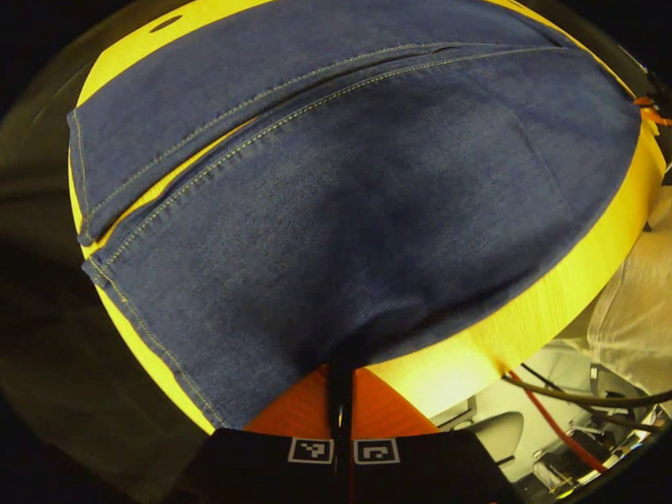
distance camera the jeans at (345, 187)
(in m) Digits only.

0.148

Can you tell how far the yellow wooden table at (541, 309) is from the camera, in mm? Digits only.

155

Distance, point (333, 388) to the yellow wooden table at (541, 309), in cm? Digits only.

17.1

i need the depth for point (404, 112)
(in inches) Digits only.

5.8

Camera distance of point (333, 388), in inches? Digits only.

4.4

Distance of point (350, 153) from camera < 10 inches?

yes

